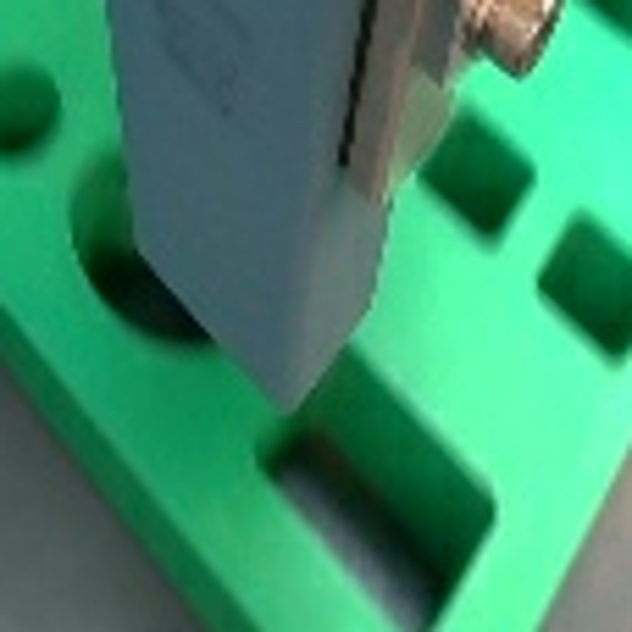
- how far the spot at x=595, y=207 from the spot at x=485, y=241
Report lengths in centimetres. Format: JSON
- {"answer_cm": 4.2}
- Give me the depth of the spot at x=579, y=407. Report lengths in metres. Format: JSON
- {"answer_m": 0.231}
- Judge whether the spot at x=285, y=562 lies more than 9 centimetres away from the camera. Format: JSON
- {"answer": true}
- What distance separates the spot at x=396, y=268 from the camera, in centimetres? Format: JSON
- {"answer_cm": 23.7}
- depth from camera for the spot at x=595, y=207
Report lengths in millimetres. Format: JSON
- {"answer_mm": 253}
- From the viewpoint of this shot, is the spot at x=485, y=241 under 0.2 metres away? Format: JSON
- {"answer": false}
